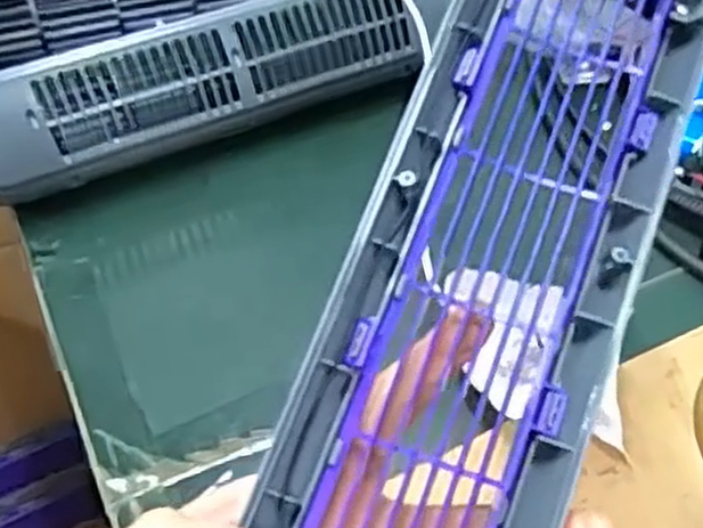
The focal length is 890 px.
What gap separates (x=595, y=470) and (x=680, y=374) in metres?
0.080

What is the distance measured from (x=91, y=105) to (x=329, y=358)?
310 millimetres

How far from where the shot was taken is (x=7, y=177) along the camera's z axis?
20.13 inches

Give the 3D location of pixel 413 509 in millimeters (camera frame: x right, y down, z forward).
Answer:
(19, 75, 266)

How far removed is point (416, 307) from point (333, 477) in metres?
0.058

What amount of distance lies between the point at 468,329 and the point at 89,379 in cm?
24.9

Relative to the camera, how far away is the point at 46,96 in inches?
19.96

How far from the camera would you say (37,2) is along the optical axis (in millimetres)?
536

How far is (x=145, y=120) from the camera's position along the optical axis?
1.742 ft

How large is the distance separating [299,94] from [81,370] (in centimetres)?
20.8

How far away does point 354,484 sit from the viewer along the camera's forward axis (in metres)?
0.263

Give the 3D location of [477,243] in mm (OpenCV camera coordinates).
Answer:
(42, -6, 289)

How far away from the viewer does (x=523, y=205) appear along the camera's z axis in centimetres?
29.0

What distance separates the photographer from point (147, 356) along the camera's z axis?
47.9cm

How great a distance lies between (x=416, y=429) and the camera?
0.273 m

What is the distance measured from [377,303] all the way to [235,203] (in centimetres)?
28.8

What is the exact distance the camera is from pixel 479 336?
283 mm

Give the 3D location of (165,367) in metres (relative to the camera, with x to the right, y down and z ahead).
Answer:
(-0.093, 0.055, 0.473)
